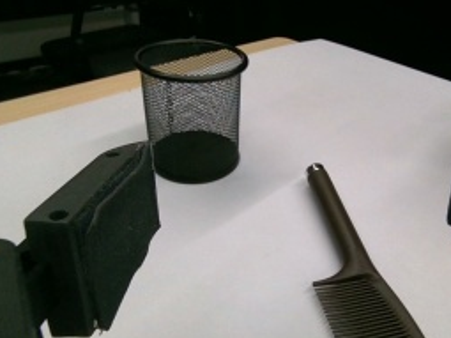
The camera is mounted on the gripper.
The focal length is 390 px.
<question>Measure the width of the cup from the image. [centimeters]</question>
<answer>7.5 centimetres</answer>
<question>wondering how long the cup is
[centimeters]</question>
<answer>12.6 centimetres</answer>
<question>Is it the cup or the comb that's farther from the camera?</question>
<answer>The cup</answer>
